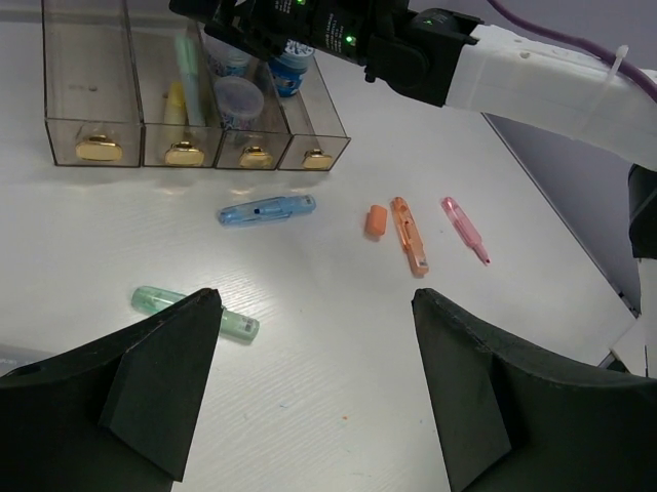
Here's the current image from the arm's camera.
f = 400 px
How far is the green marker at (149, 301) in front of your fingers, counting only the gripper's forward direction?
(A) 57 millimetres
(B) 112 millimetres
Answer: (B) 112 millimetres
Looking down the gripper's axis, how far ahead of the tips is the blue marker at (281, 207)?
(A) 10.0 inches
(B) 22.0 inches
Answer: (A) 10.0 inches
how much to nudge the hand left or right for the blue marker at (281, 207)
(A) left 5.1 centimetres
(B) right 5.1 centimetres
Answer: (A) left 5.1 centimetres
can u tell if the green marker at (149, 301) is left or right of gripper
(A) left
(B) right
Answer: (A) left
